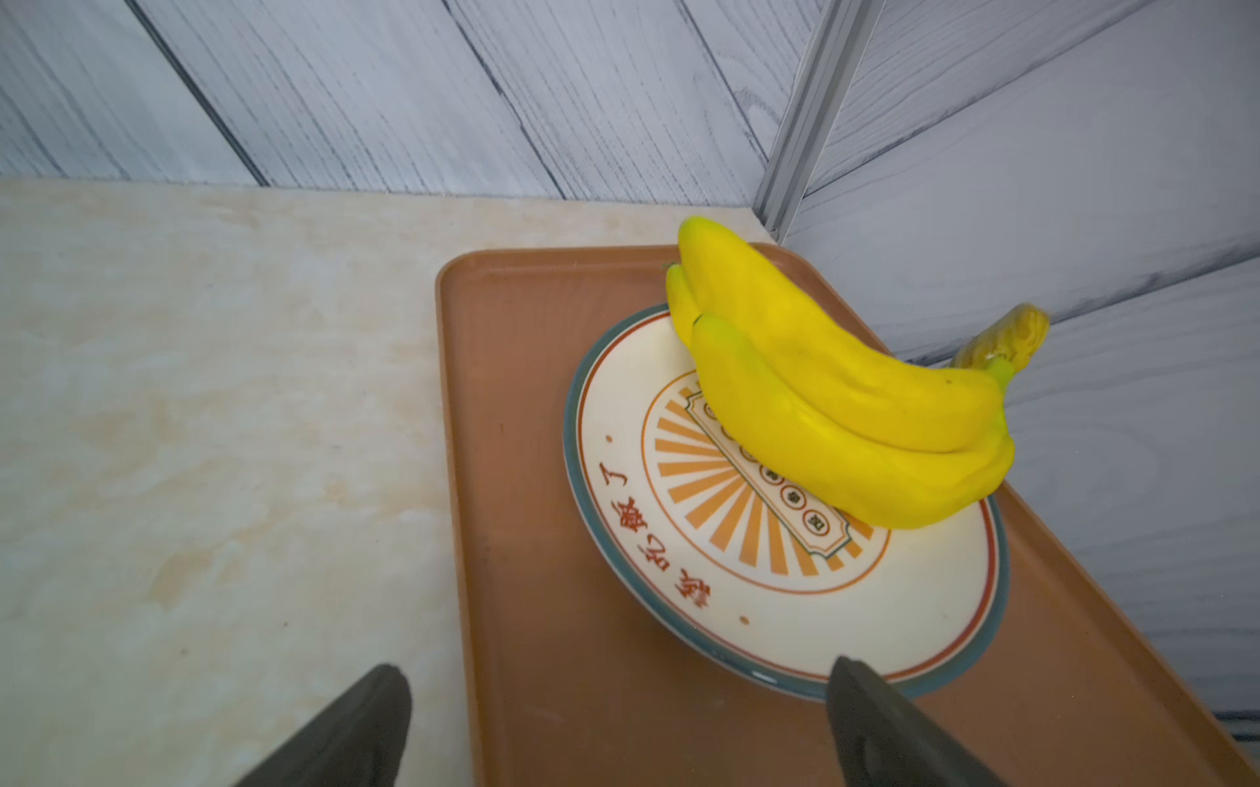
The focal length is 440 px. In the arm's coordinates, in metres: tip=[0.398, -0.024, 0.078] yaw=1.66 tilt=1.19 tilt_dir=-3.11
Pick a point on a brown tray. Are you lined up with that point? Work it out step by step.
Brown tray: at (547, 682)
Where the gripper would land if lowered straight down: (597, 714)
Offset right in the image ~ -0.017 m
Offset up in the image ~ 0.009 m
Image right, in the arm's axes = (cos(yaw), sin(yaw)) = (cos(1.66), sin(1.66)) = (-0.089, 0.996)
Image up, in the arm's axes = (-sin(yaw), cos(yaw)) = (-0.996, -0.089)
Move = offset right * image right + offset up * image up = -0.017 * (-0.089, 0.996) + 0.009 * (-0.996, -0.089) = (-0.007, -0.018) m
New position = tip + move = (0.398, -0.024) + (-0.007, -0.018) = (0.391, -0.042) m
Distance to move = sqrt((-0.007)**2 + (-0.018)**2) = 0.019 m
Lined up (within 0.02 m)? 0.019 < 0.02, so yes
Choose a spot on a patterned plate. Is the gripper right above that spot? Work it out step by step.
Patterned plate: at (681, 585)
Where the gripper would land if lowered straight down: (597, 714)
Offset right in the image ~ 0.025 m
Offset up in the image ~ 0.034 m
Image right, in the arm's axes = (cos(yaw), sin(yaw)) = (cos(1.66), sin(1.66)) = (-0.089, 0.996)
Image up, in the arm's axes = (-sin(yaw), cos(yaw)) = (-0.996, -0.089)
Move = offset right * image right + offset up * image up = 0.025 * (-0.089, 0.996) + 0.034 * (-0.996, -0.089) = (-0.036, 0.022) m
New position = tip + move = (0.398, -0.024) + (-0.036, 0.022) = (0.362, -0.002) m
Distance to move = sqrt((-0.036)**2 + 0.022**2) = 0.042 m
Lined up (within 0.02 m)? 0.042 >= 0.02, so no
